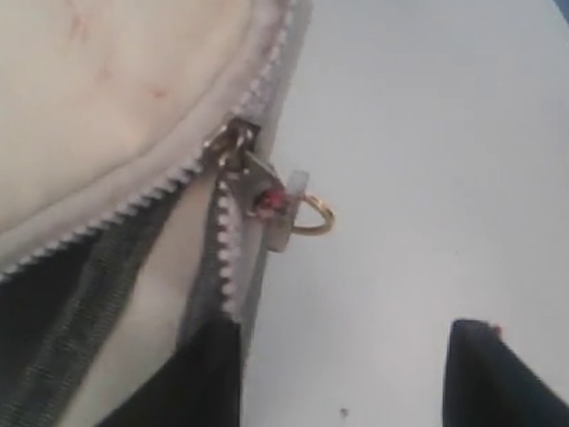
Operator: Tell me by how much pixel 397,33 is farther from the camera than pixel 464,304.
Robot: 0.053 metres.
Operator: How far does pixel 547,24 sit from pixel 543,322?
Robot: 0.246 metres.
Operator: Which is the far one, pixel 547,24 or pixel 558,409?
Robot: Pixel 547,24.
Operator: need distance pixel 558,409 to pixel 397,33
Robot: 0.331 metres.
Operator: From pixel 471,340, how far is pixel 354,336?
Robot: 0.187 metres.
